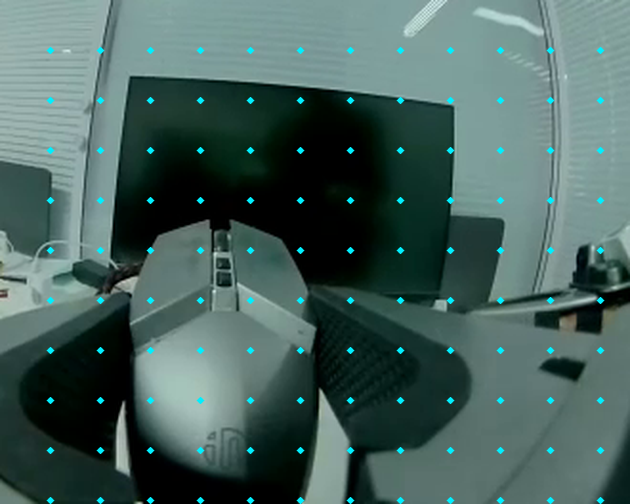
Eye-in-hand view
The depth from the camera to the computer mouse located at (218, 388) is 7.7 cm.
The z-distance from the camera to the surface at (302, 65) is 56.1 cm.
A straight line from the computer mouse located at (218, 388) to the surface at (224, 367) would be 0.6 cm long.
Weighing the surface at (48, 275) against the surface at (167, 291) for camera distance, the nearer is the surface at (167, 291).
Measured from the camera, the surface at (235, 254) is 10.2 cm away.
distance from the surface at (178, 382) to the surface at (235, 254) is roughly 4.6 cm
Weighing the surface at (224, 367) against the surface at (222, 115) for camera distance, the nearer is the surface at (224, 367).
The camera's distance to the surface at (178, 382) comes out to 7.5 cm.
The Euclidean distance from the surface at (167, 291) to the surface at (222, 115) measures 42.3 cm.
